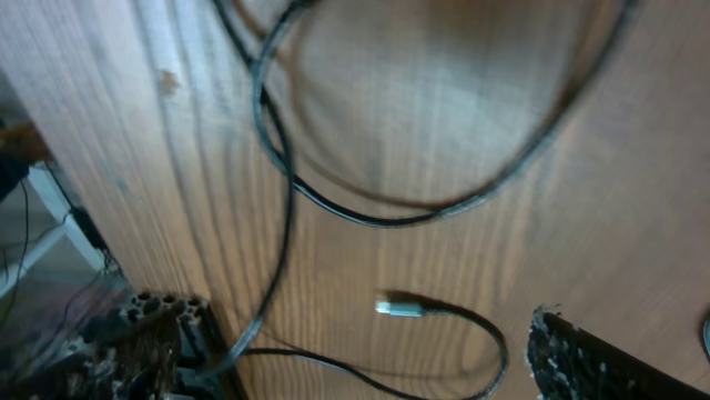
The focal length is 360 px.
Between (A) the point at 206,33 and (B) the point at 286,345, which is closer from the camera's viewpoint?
(A) the point at 206,33

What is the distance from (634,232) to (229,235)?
0.222m

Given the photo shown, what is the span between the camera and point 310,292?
247 millimetres

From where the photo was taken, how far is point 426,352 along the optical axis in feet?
0.900

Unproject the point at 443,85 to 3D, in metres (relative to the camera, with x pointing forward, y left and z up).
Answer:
(0.147, -0.036, 0.047)

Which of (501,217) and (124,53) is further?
(501,217)

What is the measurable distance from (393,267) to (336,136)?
0.092 m

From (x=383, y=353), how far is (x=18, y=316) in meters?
1.790

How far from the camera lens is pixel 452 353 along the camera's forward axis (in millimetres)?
271

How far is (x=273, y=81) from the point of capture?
0.156m

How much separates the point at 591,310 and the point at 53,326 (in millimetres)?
1841

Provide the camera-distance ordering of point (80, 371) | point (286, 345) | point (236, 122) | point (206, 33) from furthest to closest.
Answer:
point (286, 345) > point (236, 122) > point (206, 33) > point (80, 371)

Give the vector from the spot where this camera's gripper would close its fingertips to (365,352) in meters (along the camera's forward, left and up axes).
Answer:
(0.192, -0.009, -0.087)

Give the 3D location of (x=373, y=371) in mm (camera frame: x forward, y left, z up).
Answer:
(305, -15, -145)

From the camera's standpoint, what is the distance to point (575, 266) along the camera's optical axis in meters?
0.199

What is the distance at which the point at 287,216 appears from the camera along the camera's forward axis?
205mm

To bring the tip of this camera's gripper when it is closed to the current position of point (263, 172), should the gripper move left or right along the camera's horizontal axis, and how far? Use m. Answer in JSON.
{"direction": "left", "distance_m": 0.047}

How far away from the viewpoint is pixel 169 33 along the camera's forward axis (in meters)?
0.149

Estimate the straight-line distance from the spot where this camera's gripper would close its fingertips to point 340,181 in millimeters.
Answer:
100

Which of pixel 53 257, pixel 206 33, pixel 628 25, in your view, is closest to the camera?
pixel 628 25

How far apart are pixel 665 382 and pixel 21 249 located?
1876mm

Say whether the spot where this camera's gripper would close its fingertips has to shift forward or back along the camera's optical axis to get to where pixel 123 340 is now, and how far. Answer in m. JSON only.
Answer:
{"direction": "back", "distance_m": 0.020}

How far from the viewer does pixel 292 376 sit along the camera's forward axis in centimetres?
33.0

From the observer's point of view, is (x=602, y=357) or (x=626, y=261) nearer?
(x=602, y=357)

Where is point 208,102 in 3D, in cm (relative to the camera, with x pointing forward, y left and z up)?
(16.7, 6.9, 4.5)

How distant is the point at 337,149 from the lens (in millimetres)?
173

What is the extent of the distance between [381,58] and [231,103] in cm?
7.2
